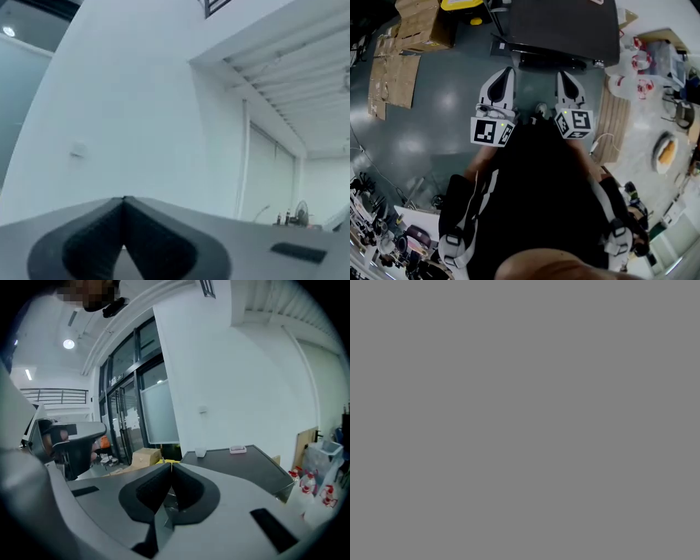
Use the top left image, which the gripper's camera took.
What is the depth value of pixel (258,1) in m?
=> 1.02 m.
Which lies at the greater depth: pixel (152,9) or pixel (233,90)?
=> Pixel (233,90).
how far away is pixel (195,135) from the camera in this shot
Report lengths in m.
=> 1.54 m.
Could you work out the distance between pixel (152,9) and pixel (256,142) in m?
=> 2.43 m.
which is deeper pixel (256,142) or pixel (142,38)
=> Pixel (256,142).
Pixel (146,110) is how far from the camera in m?
=> 1.20 m.
